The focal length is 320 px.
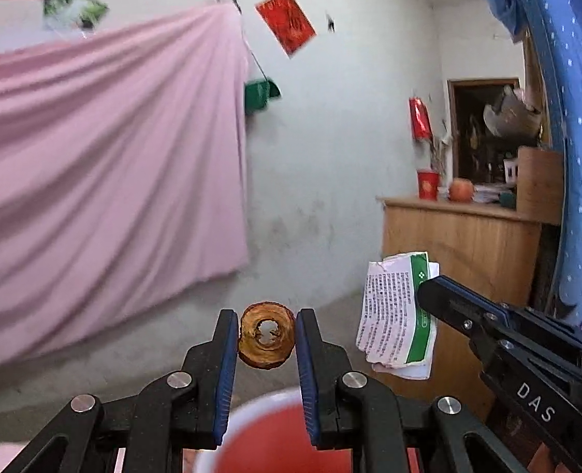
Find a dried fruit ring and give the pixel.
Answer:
(267, 339)

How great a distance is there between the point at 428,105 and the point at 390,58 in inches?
33.82

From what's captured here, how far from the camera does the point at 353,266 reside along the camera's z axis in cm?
201.0

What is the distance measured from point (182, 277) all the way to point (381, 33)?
2.299m

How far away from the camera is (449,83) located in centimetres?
320.7

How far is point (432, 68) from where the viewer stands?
9.676 feet

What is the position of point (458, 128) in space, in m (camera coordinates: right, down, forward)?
(2.032, -1.282, 3.288)

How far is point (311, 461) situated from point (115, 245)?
820 mm

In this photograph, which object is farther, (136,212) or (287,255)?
(287,255)

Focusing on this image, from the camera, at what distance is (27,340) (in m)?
0.672

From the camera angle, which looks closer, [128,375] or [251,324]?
[251,324]

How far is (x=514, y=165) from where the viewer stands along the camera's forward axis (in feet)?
2.128

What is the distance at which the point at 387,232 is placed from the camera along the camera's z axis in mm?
766

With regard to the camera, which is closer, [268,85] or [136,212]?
[136,212]

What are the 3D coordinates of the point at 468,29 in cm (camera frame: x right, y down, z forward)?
(226.3, -253.9, 286.1)

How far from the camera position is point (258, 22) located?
48.98 inches

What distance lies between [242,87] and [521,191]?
103.0 centimetres

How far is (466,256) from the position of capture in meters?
0.638

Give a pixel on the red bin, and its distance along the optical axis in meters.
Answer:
[261,470], 0.337 meters
